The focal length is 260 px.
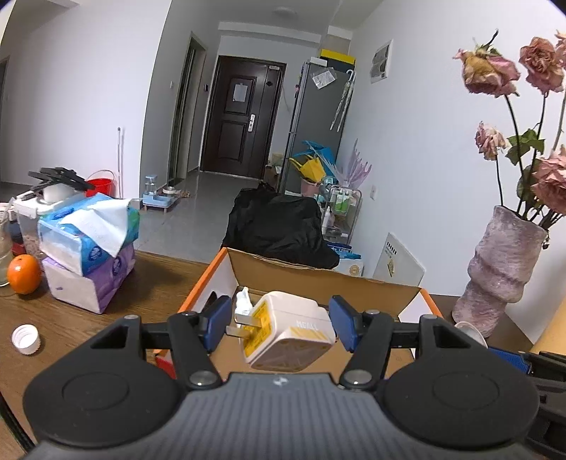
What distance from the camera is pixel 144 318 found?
31.8 cm

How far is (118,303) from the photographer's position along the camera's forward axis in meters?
0.326

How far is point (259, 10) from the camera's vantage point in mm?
2810

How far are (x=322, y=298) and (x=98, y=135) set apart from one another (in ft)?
9.394

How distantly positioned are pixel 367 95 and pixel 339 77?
0.642 metres

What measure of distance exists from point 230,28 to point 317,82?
234.0 centimetres

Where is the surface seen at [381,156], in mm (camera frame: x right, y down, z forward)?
(683, -541, 1670)

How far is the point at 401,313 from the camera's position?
16.39 inches

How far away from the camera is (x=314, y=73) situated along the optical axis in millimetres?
2468

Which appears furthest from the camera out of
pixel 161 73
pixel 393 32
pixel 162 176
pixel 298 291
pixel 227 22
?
pixel 227 22

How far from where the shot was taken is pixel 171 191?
111.55 inches

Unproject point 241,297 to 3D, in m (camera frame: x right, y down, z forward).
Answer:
(-0.059, 0.089, 0.377)

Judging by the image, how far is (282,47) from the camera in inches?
146.34

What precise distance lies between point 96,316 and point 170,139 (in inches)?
128.96

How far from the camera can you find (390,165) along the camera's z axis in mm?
1536

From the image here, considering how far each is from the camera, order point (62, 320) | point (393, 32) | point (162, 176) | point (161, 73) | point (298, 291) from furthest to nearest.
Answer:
point (162, 176) > point (161, 73) > point (393, 32) > point (298, 291) > point (62, 320)

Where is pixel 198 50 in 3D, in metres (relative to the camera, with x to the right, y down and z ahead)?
(-1.244, -2.760, 3.100)

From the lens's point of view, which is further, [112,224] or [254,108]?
[254,108]

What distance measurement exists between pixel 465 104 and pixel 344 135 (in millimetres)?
1915

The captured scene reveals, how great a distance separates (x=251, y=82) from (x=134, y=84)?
8.225 feet

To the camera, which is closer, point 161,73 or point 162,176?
point 161,73

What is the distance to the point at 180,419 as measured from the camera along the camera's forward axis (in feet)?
0.140

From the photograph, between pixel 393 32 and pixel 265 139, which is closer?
pixel 393 32
